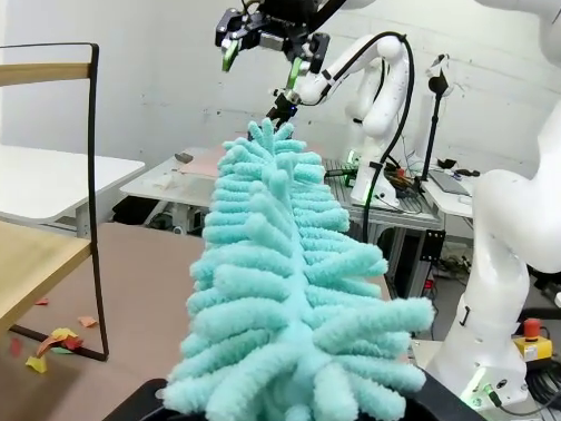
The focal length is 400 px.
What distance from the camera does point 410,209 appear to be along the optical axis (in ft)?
5.757

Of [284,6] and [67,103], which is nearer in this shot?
[284,6]

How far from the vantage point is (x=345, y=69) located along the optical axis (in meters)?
1.603

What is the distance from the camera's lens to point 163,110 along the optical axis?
325.6 centimetres

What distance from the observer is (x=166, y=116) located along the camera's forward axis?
3.274 m

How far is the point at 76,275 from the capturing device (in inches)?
23.74

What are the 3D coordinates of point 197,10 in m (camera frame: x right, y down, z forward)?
(-0.655, -1.636, 2.970)

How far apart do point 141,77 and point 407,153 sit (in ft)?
6.763

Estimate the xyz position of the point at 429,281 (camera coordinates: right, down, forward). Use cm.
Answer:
(91.1, 42.7, 233.0)

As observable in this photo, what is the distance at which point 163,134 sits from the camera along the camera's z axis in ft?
10.896

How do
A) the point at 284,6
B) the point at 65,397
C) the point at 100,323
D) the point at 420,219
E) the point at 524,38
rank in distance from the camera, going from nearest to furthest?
the point at 65,397, the point at 100,323, the point at 284,6, the point at 420,219, the point at 524,38

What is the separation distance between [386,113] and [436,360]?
113.0 cm

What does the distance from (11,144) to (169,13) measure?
1.961m

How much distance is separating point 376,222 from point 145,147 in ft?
7.807

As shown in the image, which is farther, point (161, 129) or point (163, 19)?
point (161, 129)

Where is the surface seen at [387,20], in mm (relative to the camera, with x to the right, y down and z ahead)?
(883, -1521, 2931)

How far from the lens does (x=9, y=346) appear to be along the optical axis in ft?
1.351

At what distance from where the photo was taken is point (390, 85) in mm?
1547

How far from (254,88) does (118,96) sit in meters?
1.102

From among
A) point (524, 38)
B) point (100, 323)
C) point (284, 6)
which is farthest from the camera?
point (524, 38)

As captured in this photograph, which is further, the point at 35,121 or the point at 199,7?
the point at 199,7

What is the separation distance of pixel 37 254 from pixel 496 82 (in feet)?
11.847

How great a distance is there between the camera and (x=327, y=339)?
0.283 feet
